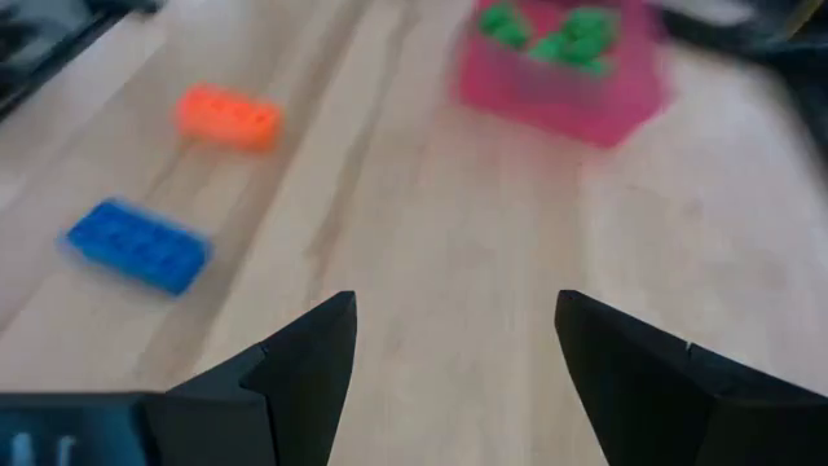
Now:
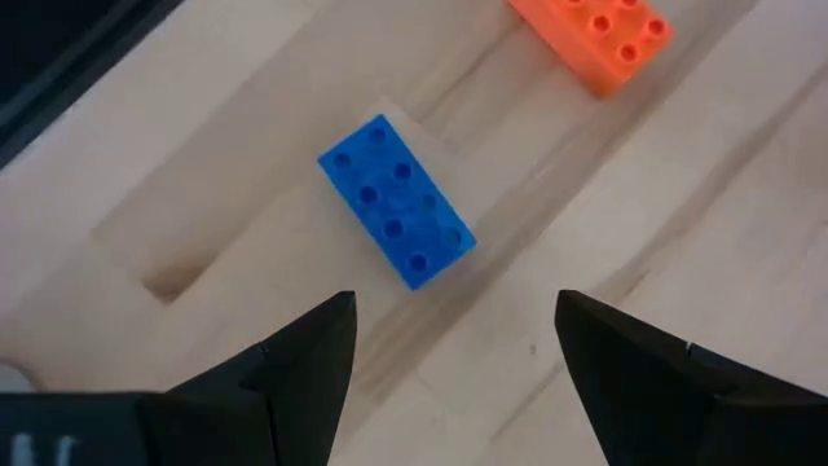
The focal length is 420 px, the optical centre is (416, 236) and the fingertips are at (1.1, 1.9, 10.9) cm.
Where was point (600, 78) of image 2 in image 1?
[253, 139]
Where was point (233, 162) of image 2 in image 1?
out of view
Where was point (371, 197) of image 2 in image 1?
[117, 237]
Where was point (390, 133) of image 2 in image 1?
[120, 205]
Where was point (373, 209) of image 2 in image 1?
[121, 247]
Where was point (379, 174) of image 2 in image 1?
[119, 227]
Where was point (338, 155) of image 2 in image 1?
[80, 227]
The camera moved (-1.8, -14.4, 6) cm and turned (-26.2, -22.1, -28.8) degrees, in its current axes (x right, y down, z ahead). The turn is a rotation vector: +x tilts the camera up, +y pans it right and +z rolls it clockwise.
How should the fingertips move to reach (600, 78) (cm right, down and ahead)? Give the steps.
In image 1: (253, 139)
Lens distortion: small
Without the rotation = (253, 139) rotated by (26.2, 22.1, 28.8) degrees = (535, -133)
Parallax in y = -133 - 78 = -211 px
Pixels from centre = -133 - 236 = -369 px
Depth = (focal length × move down - pixels from centre × move ahead) / parallax = (420 × (-14.4) - (-369) × 6) / (-211) = (-6048 - (-2214)) / (-211) = -3834 / (-211) = 18.2 cm
Right of the camera = (x - centre x) × depth / focal length = (600 - 416) × 18.2 / 420 = 8.0 cm
Down from the camera = (y - centre y) × depth / focal length = (78 - 236) × 18.2 / 420 = -6.8 cm
From the fingertips = (right, down, depth) - fingertips = (8.0, -6.8, 18.2) - (1.1, 1.9, 10.9) = (6.9, -8.7, 7.3) cm
Between the fingers? no
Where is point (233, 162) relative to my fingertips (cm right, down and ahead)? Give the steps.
In image 1: out of view, so can't triangulate
Estimated depth ≈ 18.6 cm
Right of the camera = (x - centre x) × depth / focal length = (233 - 416) × 18.6 / 420 = -8.1 cm
Down from the camera = (y - centre y) × depth / focal length = (162 - 236) × 18.6 / 420 = -3.3 cm
From the fingertips = (right, down, depth) - fingertips = (-8.1, -3.3, 18.6) - (1.1, 1.9, 10.9) = (-9.2, -5.2, 7.7) cm
Between the fingers? no
